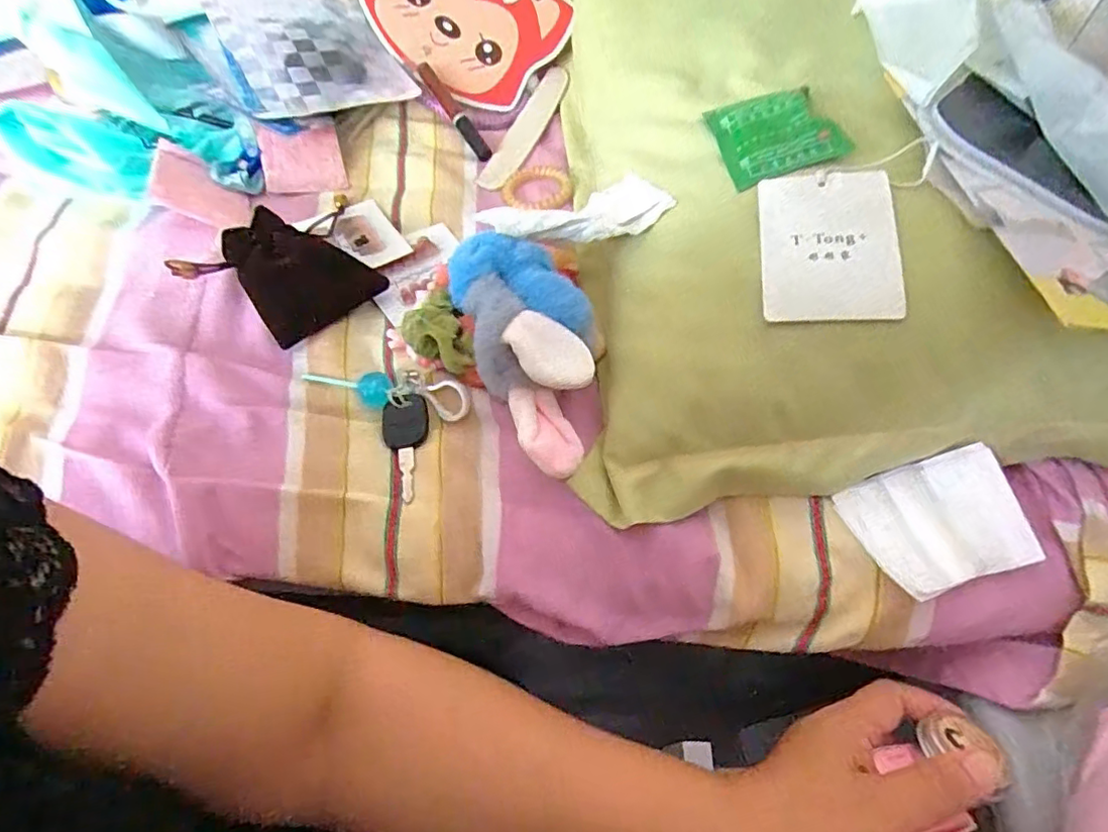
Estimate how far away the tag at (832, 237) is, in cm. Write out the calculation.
Edge pixels: (832, 171), (832, 321)
Real size: about 7.7 cm
Size in pixels = 321 - 171 = 150 px
Focal length: about 590 px
Distance from the camera = focal length * real size / size in pixels = 590 * 7.7 / 150 = 30.3 cm
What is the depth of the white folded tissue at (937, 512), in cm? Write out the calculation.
Edge pixels: (864, 550), (1016, 498)
Real size: about 8.4 cm
Size in pixels = sqrt((1016 - 864)^2 + (550 - 498)^2) = 161 px
Distance from the camera = focal length * real size / size in pixels = 590 * 8.4 / 161 = 30.8 cm
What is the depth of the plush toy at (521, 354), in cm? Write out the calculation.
Edge pixels: (482, 231), (572, 473)
Real size: about 14.2 cm
Size in pixels = sqrt((572 - 482)^2 + (473 - 231)^2) = 258 px
Distance from the camera = focal length * real size / size in pixels = 590 * 14.2 / 258 = 32.5 cm
